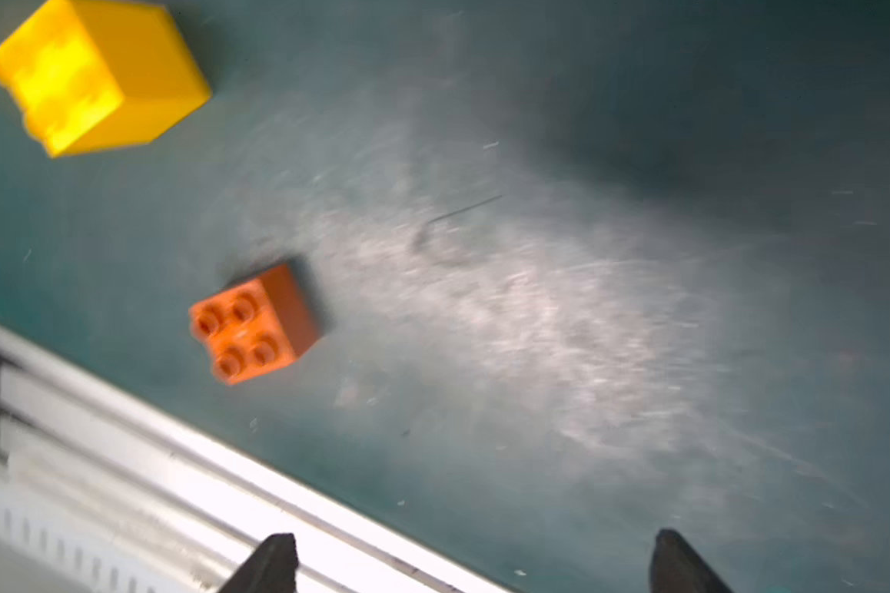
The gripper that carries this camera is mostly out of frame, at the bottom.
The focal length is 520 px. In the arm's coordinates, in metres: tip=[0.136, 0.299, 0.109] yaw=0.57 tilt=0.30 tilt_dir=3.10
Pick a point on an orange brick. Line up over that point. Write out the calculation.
Orange brick: at (257, 321)
Spot straight below the gripper: (528, 339)
Offset right in the image ≈ -0.097 m
Offset up in the image ≈ 0.004 m
Image right, in the arm's axes = (cos(yaw), sin(yaw)) = (cos(0.57), sin(0.57)) = (0.842, 0.540)
Image up, in the arm's axes = (-sin(yaw), cos(yaw)) = (-0.540, 0.842)
Move = offset right × image right + offset up × image up = -0.097 × (0.842, 0.540) + 0.004 × (-0.540, 0.842) = (-0.084, -0.049) m
Goal = tip + move = (0.136, 0.299) + (-0.084, -0.049) = (0.052, 0.250) m
Length of the move = √((-0.084)² + (-0.049)²) = 0.097 m
Lined up already (within 0.02 m)? 0.097 ≥ 0.02, so no
